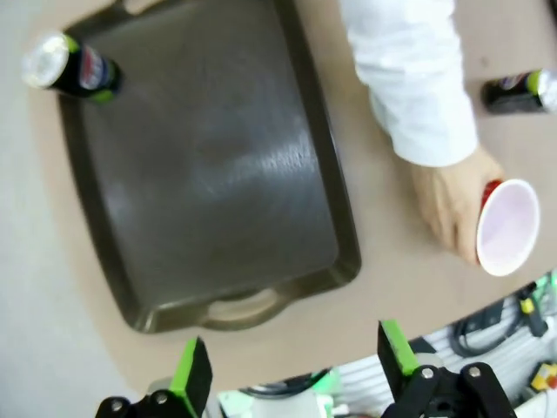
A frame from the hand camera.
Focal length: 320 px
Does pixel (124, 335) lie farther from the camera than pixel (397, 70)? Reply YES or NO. YES
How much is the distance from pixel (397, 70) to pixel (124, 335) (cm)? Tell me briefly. Estimated: 43.0 centimeters.
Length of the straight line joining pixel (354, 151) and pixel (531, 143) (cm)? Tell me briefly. roughly 29.4 centimeters
